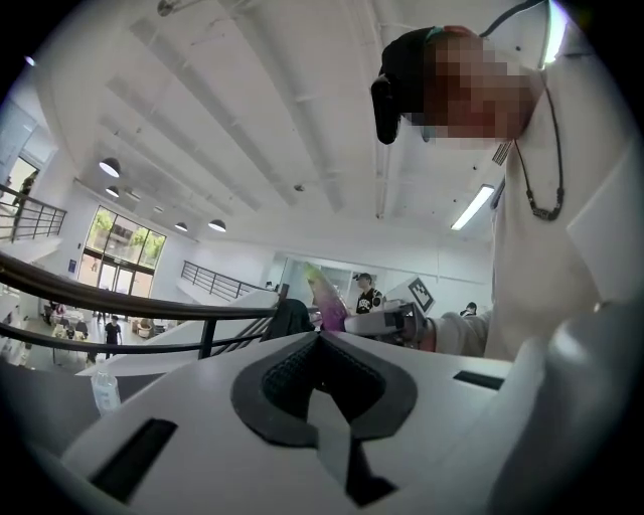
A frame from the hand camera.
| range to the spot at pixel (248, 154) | 2.759 m |
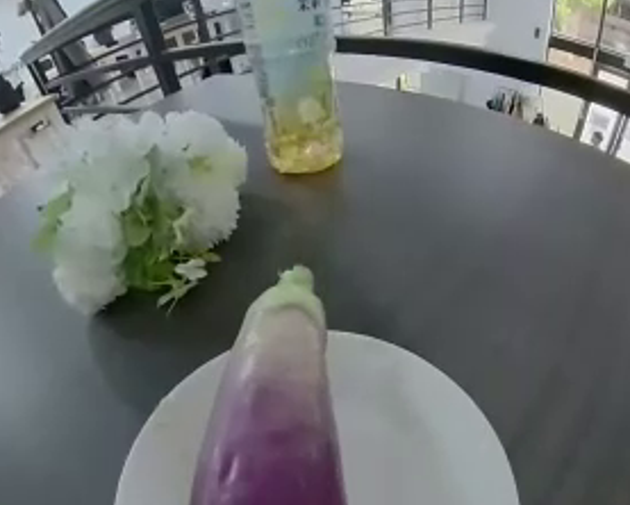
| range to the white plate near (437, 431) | 0.128 m |
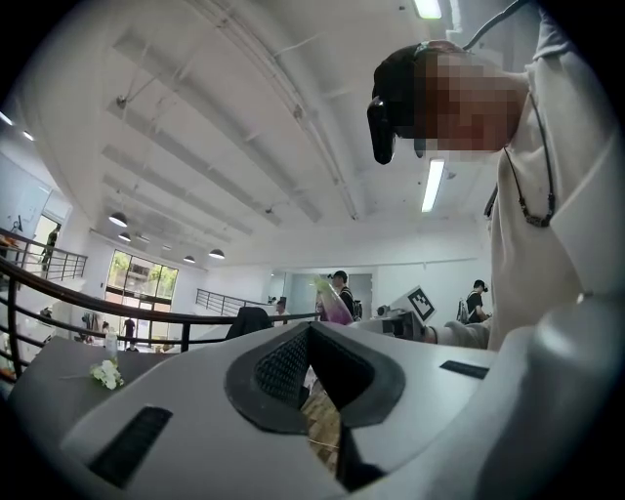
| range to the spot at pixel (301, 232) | 4.852 m |
